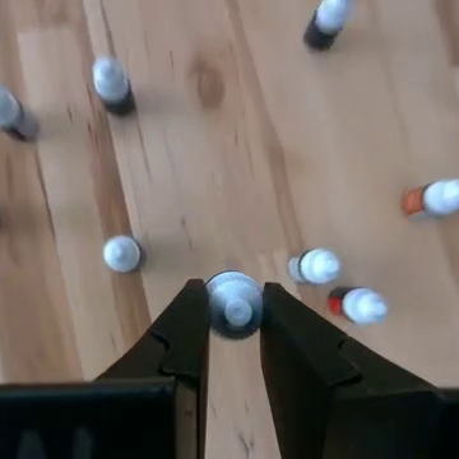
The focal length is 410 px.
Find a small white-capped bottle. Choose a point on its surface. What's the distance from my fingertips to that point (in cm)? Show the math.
Where the fingertips would meet: at (245, 306), depth ≈ 11.0 cm
Small white-capped bottle: at (111, 82), depth ≈ 21.5 cm
Forward = object depth - fingertip depth = 21.5 - 11.0 = 10.5 cm
Right of the fingertips ≈ -6.0 cm
Down from the fingertips ≈ -9.8 cm
Distance = sqrt(forward^2 + right^2 + down^2) = sqrt(10.5^2 + (-6.0)^2 + (-9.8)^2) = 15.6 cm
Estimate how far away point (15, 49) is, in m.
0.254
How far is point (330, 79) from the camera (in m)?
0.260
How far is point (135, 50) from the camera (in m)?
0.257
